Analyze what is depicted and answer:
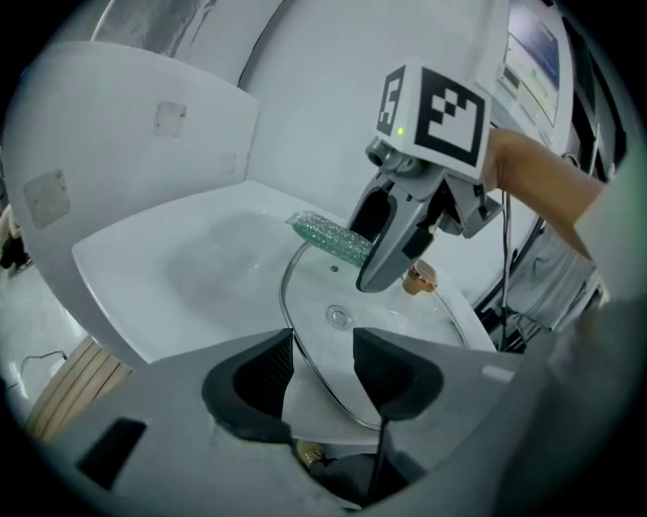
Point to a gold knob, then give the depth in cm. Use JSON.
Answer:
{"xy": [417, 279], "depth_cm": 14.7}

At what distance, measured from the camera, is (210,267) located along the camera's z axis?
17.1cm

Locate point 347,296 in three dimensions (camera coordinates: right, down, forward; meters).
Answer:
(0.052, 0.093, 0.340)

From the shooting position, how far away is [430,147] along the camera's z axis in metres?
0.069

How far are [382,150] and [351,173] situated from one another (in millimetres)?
290

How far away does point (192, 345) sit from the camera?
87 mm

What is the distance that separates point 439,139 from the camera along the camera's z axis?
0.064m

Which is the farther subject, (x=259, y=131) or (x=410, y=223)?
(x=259, y=131)

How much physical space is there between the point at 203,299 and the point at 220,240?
98 mm

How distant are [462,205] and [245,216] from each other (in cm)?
30.4

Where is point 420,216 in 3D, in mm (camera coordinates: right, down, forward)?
(69, -28, 97)

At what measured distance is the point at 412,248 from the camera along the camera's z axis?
0.112 metres

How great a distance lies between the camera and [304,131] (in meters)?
0.340

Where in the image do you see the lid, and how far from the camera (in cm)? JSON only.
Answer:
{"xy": [430, 313], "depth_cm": 27.3}

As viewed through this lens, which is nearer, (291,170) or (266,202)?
(266,202)

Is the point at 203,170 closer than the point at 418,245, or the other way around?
the point at 418,245

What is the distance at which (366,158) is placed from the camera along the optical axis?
0.352 metres

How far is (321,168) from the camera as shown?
1.249ft

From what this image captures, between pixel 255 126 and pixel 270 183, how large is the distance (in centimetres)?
17.6
